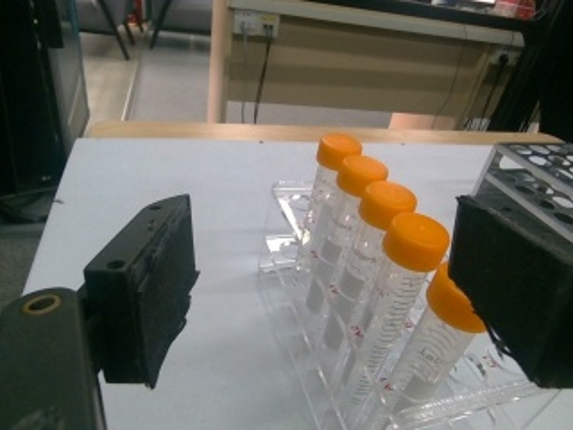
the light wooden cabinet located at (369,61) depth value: 63.8 inches
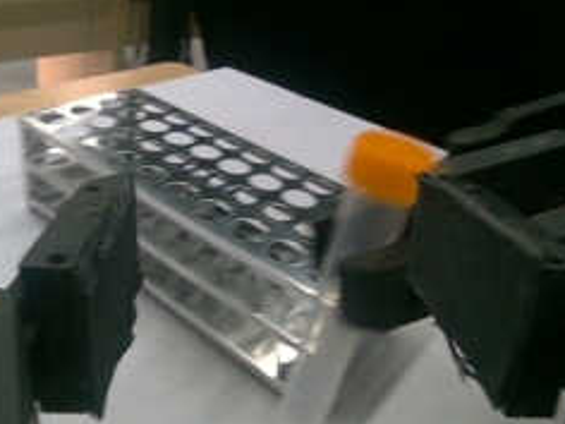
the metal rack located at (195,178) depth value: 11.4 inches
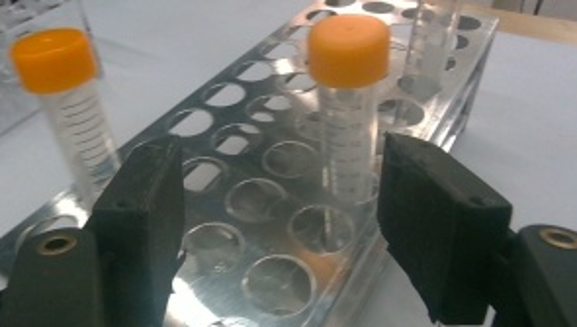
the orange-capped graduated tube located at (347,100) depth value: 4.5 inches
